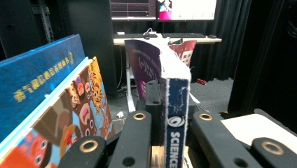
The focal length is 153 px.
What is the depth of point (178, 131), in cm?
6.4
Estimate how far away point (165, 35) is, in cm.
153.2
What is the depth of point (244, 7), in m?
2.066
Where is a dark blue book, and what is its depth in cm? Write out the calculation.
Location: (38, 91)
Edge pixels: (8, 59), (44, 94)
Apparent size = sqrt((44 - 8)^2 + (94 - 59)^2) = 50 px
Actual size ≈ 3.8 cm
Distance from the camera = focal length * actual size / apparent size = 153 * 3.8 / 50 = 11.6 cm
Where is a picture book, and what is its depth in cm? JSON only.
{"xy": [78, 115], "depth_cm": 16.2}
